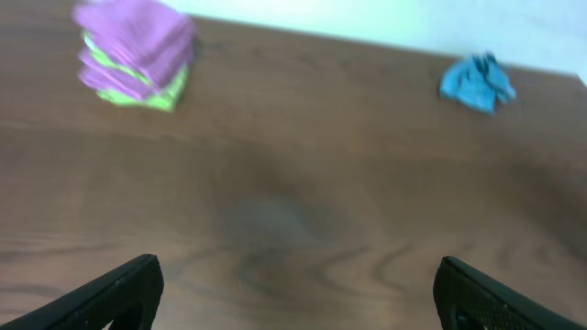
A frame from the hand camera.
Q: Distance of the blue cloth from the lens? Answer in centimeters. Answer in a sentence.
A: It's roughly 71.0 cm from the lens.
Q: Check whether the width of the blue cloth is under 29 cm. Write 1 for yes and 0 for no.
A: 1
